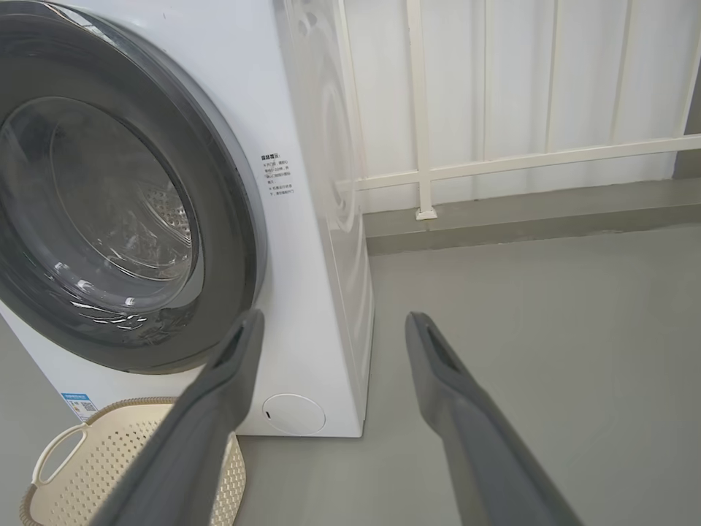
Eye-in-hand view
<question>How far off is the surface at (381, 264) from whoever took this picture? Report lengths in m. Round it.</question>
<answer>Somewhere near 1.12 m.</answer>
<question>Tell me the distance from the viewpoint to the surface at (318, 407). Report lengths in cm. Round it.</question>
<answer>About 54 cm from the camera.</answer>
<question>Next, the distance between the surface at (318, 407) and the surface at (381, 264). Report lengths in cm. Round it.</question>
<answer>About 63 cm apart.</answer>
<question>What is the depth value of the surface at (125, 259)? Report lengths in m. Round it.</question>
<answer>It's about 0.51 m away.</answer>
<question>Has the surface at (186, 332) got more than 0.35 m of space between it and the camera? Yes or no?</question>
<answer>yes</answer>
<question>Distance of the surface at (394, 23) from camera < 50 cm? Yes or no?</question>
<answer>no</answer>
